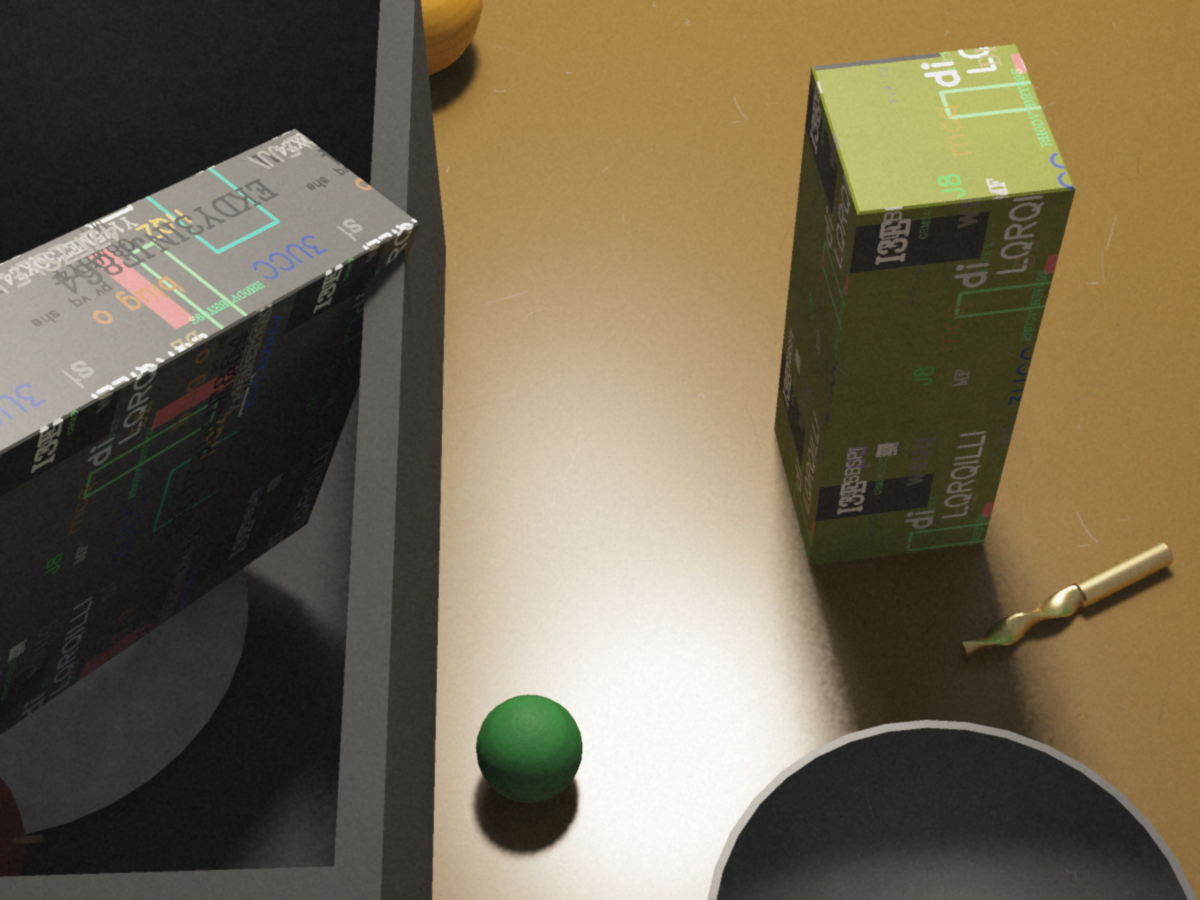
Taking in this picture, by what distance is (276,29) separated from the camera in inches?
31.33

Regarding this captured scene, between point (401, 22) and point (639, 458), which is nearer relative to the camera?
point (401, 22)

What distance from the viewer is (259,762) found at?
0.758 m

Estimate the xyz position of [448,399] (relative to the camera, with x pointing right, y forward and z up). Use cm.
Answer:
(-6.6, 86.7, 2.2)

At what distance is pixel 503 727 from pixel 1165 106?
47.8cm

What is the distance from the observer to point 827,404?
0.735 metres

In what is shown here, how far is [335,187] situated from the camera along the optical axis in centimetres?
68.3

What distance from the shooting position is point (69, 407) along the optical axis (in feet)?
1.863

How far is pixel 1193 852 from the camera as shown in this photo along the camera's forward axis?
737 mm

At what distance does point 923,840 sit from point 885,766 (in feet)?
0.110

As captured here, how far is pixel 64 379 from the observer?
1.886 feet

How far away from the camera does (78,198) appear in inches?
34.18

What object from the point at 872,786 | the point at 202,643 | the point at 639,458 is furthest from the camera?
the point at 639,458

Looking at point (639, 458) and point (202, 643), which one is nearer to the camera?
point (202, 643)

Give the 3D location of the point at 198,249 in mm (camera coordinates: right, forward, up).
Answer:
(-128, 635, 64)

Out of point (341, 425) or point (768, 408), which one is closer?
point (341, 425)

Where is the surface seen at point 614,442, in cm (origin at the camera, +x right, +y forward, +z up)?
(0.6, 85.2, 0.3)

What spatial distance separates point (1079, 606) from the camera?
2.616ft

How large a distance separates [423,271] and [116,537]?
0.601 feet

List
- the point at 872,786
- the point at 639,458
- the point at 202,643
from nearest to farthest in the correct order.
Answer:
the point at 872,786
the point at 202,643
the point at 639,458

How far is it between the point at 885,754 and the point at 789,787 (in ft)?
0.129

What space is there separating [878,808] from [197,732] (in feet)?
0.834

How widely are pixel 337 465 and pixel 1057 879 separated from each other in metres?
0.336
